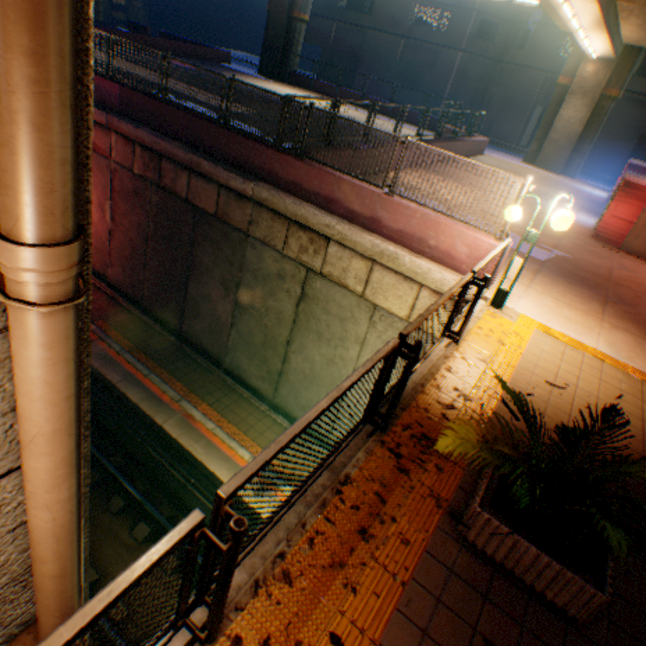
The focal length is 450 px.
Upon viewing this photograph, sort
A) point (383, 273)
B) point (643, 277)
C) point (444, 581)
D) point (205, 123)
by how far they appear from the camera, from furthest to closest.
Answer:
point (643, 277)
point (205, 123)
point (383, 273)
point (444, 581)

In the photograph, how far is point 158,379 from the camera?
13.3m

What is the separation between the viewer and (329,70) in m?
46.9

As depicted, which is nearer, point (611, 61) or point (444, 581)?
point (444, 581)

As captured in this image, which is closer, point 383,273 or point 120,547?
point 383,273

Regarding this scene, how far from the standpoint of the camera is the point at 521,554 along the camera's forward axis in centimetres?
382

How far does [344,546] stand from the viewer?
3.80m

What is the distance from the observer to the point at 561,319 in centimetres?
861

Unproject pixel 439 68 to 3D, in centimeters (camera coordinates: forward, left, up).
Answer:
(3697, -1009, 2224)

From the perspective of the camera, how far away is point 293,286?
11.4 m

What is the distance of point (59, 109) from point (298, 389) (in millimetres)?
11761

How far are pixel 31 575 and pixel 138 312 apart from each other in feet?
45.9

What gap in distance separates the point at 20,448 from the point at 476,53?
43.7 m

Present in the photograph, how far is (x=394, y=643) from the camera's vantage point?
3342 mm

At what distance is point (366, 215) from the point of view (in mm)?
9746

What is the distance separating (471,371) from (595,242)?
10.8 metres

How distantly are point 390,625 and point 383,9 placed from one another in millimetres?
46012

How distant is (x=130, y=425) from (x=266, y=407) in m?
3.84

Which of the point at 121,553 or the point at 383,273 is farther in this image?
the point at 121,553

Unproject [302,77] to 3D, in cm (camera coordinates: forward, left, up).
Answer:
(3277, 161, 1916)

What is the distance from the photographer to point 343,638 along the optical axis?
10.7 feet

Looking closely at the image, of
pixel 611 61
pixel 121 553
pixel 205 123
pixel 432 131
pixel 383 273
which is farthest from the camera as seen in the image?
pixel 432 131

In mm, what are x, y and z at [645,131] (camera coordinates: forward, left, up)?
(31583, -23327, 13998)
